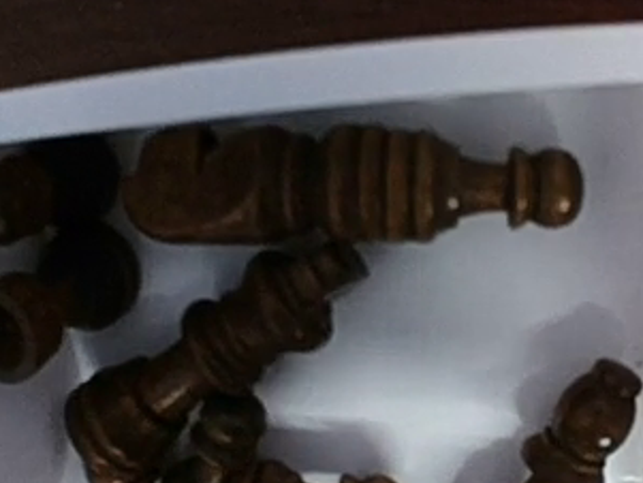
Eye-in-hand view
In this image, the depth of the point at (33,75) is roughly 118 mm.
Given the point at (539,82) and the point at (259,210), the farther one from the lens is the point at (259,210).
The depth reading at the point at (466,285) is 109 mm.
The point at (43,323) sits 93 mm from the camera.
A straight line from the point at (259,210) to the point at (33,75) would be 53 mm long.
